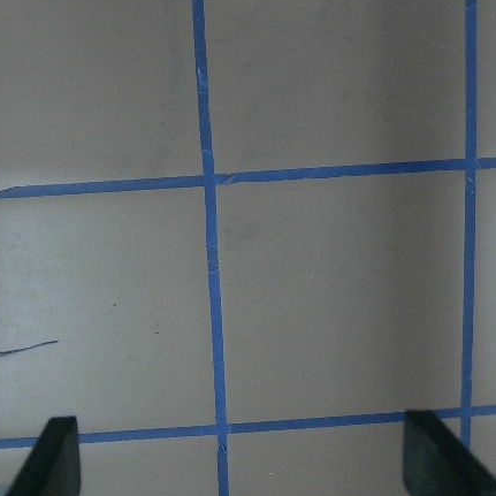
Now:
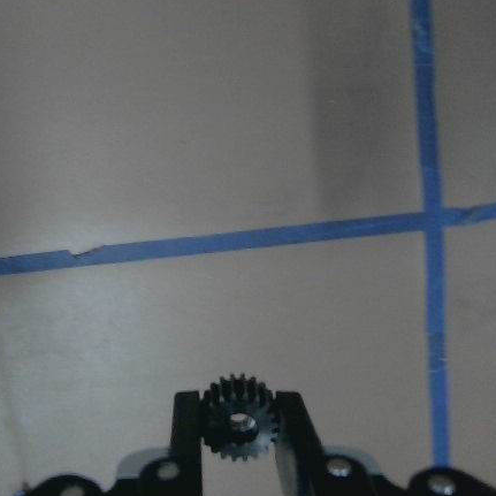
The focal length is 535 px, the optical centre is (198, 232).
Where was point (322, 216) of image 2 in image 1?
[146, 175]
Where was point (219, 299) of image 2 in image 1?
[84, 222]
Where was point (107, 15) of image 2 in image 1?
[25, 53]
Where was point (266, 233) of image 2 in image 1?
[113, 183]
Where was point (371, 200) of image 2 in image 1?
[173, 167]
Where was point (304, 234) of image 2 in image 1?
[135, 185]
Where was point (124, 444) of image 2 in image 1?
[22, 314]
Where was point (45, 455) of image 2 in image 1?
out of view
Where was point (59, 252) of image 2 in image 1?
out of view
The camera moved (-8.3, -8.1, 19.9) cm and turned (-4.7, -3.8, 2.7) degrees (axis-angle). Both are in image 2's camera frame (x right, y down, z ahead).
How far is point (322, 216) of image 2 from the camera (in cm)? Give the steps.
Match in image 1: (146, 175)
Lens distortion: small
Corrected for the turn = (146, 175) rotated by (4.7, 3.8, -2.7) degrees = (178, 132)
Disparity in x = 178 - 322 = -144 px
Pixels from centre = 178 - 198 = -20 px
Depth = (focal length × move right - pixels from centre × move ahead) / disparity = (535 × (-8.3) - (-20) × 19.9) / (-144) = (-4440.5 - (-398)) / (-144) = -4042.5 / (-144) = 28.1 cm
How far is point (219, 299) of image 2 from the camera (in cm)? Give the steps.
Match in image 1: (84, 222)
Lens distortion: small
Corrected for the turn = (84, 222) rotated by (4.7, 3.8, -2.7) degrees = (119, 183)
Disparity in y = 183 - 299 = -116 px
Pixels from centre = 183 - 232 = -49 px
Depth = (focal length × move down - pixels from centre × move ahead) / disparity = (535 × (-8.1) - (-49) × 19.9) / (-116) = (-4333.5 - (-975.1)) / (-116) = -3358.4 / (-116) = 29.0 cm
